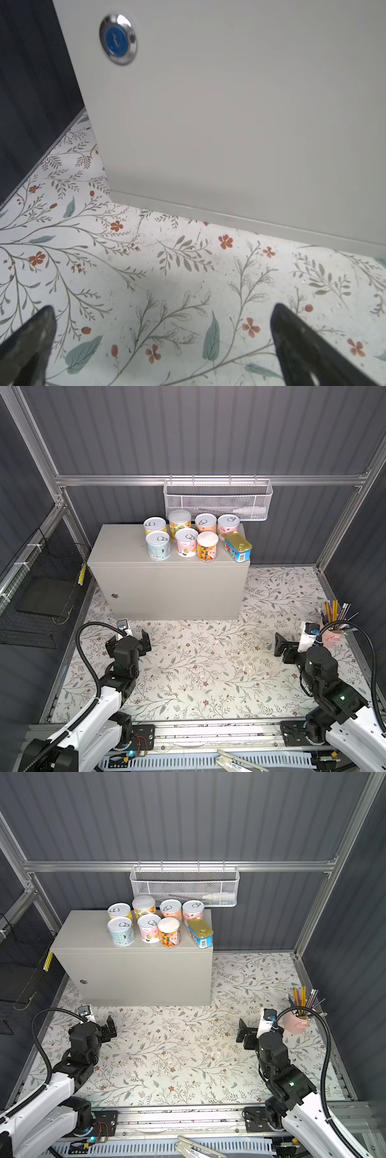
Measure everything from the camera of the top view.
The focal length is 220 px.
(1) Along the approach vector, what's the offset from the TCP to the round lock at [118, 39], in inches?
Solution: 4.3in more.
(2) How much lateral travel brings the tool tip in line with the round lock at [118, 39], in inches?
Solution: Around 1.0in left.
